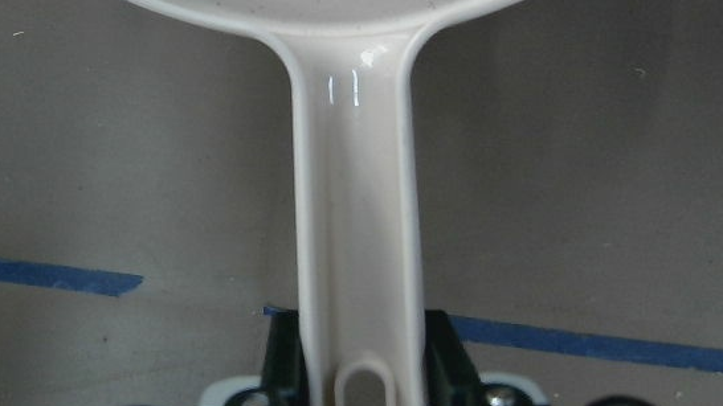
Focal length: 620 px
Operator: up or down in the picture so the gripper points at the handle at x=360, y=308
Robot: Up
